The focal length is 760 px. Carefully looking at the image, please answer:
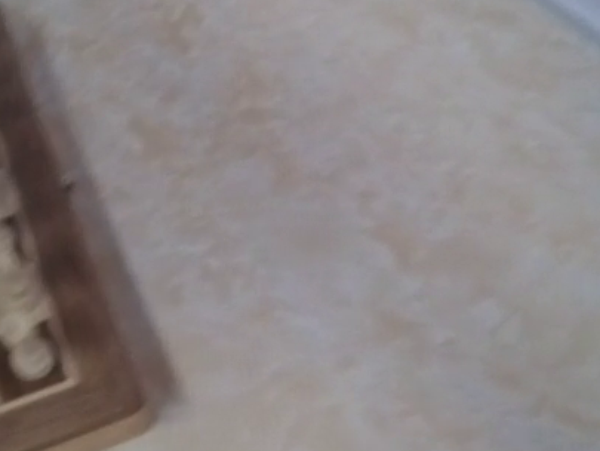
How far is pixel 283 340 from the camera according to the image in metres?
0.336

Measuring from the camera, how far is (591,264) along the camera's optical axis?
1.197ft

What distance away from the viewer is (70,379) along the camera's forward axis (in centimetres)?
29.5

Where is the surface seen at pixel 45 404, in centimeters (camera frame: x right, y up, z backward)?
(-10.1, -7.1, -28.8)

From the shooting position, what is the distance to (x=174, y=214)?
1.235ft

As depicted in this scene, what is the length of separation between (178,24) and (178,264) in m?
0.181

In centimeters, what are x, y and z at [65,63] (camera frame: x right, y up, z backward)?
(-14.2, 9.8, -44.1)

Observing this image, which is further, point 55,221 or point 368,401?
point 55,221

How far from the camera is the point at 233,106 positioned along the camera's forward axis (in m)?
0.422

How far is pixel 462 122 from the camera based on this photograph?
0.420 meters

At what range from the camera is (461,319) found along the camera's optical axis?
1.133 ft

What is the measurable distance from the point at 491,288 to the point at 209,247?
0.449 ft

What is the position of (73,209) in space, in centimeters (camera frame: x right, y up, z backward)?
(-10.7, 0.7, -34.8)

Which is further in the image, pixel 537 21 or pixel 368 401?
pixel 537 21

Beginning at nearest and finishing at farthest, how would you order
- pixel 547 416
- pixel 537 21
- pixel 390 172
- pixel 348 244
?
1. pixel 547 416
2. pixel 348 244
3. pixel 390 172
4. pixel 537 21

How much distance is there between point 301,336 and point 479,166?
0.140 metres

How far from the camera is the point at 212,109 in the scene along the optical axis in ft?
1.379

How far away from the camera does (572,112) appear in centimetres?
42.8

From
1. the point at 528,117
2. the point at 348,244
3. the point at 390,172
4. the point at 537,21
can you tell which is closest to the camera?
the point at 348,244

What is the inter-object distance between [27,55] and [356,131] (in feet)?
0.684

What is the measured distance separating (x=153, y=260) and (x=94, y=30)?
182 mm

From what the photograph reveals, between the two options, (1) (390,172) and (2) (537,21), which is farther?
(2) (537,21)
